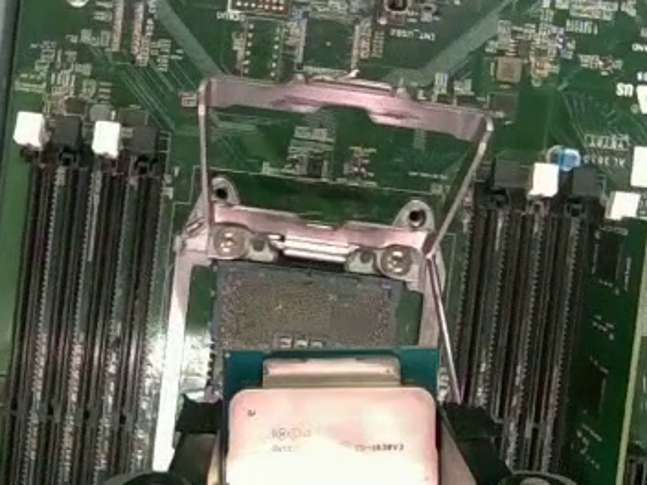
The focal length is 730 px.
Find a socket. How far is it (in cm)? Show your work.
Location: (311, 298)
Opposite edges: (209, 326), (417, 331)
Span in the image = √((417 - 209)² + (331 - 326)²) = 208 px
True span ≈ 5.8 cm
Depth = focal length · true span / span in the image = 730 · 5.8 / 208 = 20.4 cm
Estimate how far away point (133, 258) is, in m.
0.204
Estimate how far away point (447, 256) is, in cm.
20.6
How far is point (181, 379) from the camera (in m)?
0.205
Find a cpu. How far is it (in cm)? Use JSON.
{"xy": [328, 484], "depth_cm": 14.7}
